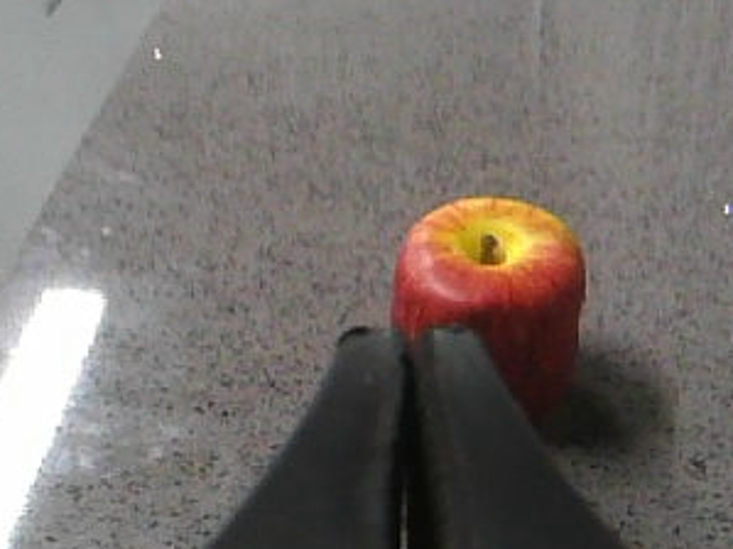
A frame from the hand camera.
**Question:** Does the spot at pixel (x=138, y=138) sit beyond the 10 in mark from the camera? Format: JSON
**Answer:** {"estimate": true}

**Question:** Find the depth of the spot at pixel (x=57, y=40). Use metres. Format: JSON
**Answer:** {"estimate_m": 2.847}

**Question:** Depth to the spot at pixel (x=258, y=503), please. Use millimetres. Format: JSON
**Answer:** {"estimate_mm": 93}

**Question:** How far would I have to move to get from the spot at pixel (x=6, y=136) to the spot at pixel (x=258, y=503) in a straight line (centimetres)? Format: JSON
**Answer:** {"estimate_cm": 247.3}

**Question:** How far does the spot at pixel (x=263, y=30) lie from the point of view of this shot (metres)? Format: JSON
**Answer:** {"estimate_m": 0.717}

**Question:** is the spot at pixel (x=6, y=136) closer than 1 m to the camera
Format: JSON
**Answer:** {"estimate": false}

